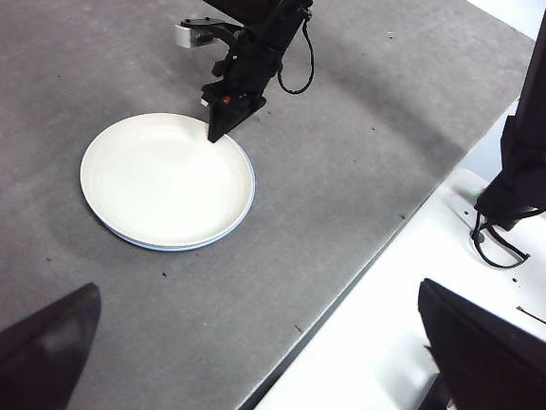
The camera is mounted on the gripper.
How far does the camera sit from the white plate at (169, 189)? 0.531 m
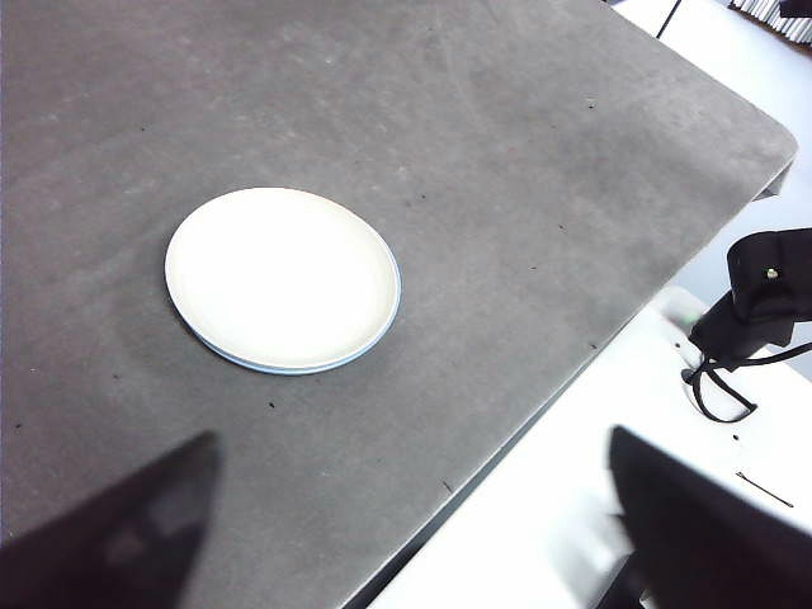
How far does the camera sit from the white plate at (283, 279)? 0.535 m
